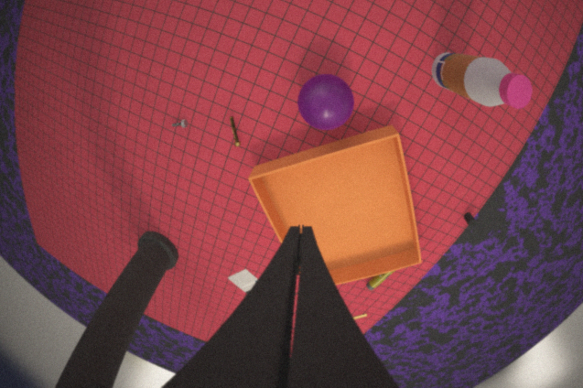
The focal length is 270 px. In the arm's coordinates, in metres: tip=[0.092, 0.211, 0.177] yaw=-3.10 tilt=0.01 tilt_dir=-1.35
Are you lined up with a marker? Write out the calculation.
Marker: pixel (377, 280)
Where the gripper would land: (315, 116)
Error right in the picture ≈ 0.101 m
Error up in the picture ≈ -0.315 m
Picture right, in the arm's axes = (cos(yaw), sin(yaw)) = (cos(-3.10), sin(-3.10)) = (-0.999, -0.042)
Picture up, in the arm's axes = (-sin(yaw), cos(yaw)) = (0.042, -0.999)
Move = error right * picture right + error up * picture up = 0.101 * (-0.999, -0.042) + (-0.315) * (0.042, -0.999) = (-0.114, 0.310) m
Goal = tip + move = (0.092, 0.211) + (-0.114, 0.310) = (-0.022, 0.521) m
Distance to move = sqrt((-0.114)^2 + 0.310^2) = 0.330 m
Lined up (within 0.02 m)? 0.330 >= 0.02, so no
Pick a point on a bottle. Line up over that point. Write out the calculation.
Bottle: pixel (481, 80)
Where the gripper would land: (315, 116)
Error right in the picture ≈ 0.157 m
Error up in the picture ≈ 0.054 m
Picture right, in the arm's axes = (cos(yaw), sin(yaw)) = (cos(-3.10), sin(-3.10)) = (-0.999, -0.042)
Picture up, in the arm's axes = (-sin(yaw), cos(yaw)) = (0.042, -0.999)
Move = error right * picture right + error up * picture up = 0.157 * (-0.999, -0.042) + 0.054 * (0.042, -0.999) = (-0.155, -0.061) m
Goal = tip + move = (0.092, 0.211) + (-0.155, -0.061) = (-0.063, 0.150) m
Distance to move = sqrt((-0.155)^2 + (-0.061)^2) = 0.167 m
Lined up to begin with (within 0.02 m)? 0.167 >= 0.02, so no
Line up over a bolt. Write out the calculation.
Bolt: pixel (234, 132)
Where the gripper would land: (315, 116)
Error right in the picture ≈ -0.114 m
Error up in the picture ≈ -0.031 m
Picture right, in the arm's axes = (cos(yaw), sin(yaw)) = (cos(-3.10), sin(-3.10)) = (-0.999, -0.042)
Picture up, in the arm's axes = (-sin(yaw), cos(yaw)) = (0.042, -0.999)
Move = error right * picture right + error up * picture up = -0.114 * (-0.999, -0.042) + (-0.031) * (0.042, -0.999) = (0.113, 0.036) m
Goal = tip + move = (0.092, 0.211) + (0.113, 0.036) = (0.205, 0.247) m
Distance to move = sqrt(0.113^2 + 0.036^2) = 0.119 m
Lined up to begin with (within 0.02 m)? 0.119 >= 0.02, so no
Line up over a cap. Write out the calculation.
Cap: pixel (469, 219)
Where the gripper would land: (315, 116)
Error right in the picture ≈ 0.250 m
Error up in the picture ≈ -0.183 m
Picture right, in the arm's axes = (cos(yaw), sin(yaw)) = (cos(-3.10), sin(-3.10)) = (-0.999, -0.042)
Picture up, in the arm's axes = (-sin(yaw), cos(yaw)) = (0.042, -0.999)
Move = error right * picture right + error up * picture up = 0.250 * (-0.999, -0.042) + (-0.183) * (0.042, -0.999) = (-0.257, 0.172) m
Goal = tip + move = (0.092, 0.211) + (-0.257, 0.172) = (-0.165, 0.383) m
Distance to move = sqrt((-0.257)^2 + 0.172^2) = 0.309 m
Lined up to begin with (within 0.02 m)? 0.309 >= 0.02, so no
